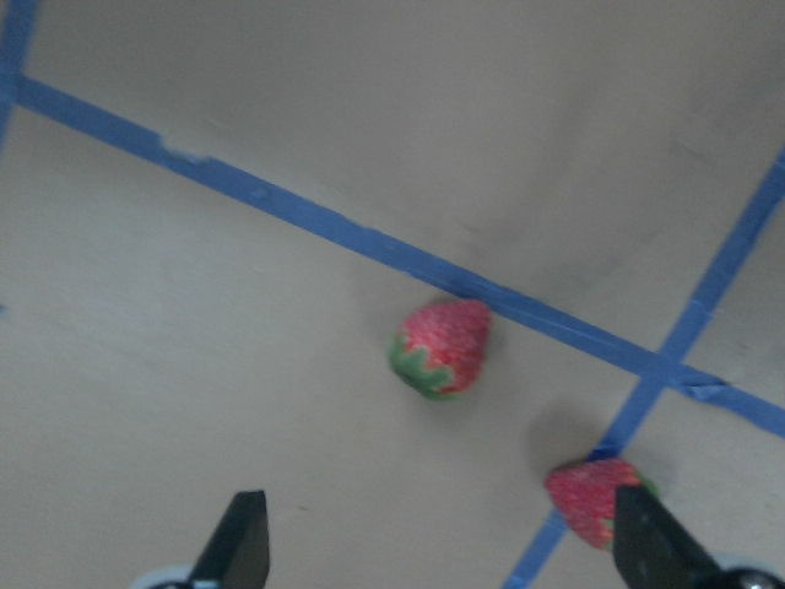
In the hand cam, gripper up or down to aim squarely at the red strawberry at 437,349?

up

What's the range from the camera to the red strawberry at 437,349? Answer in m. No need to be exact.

0.17 m

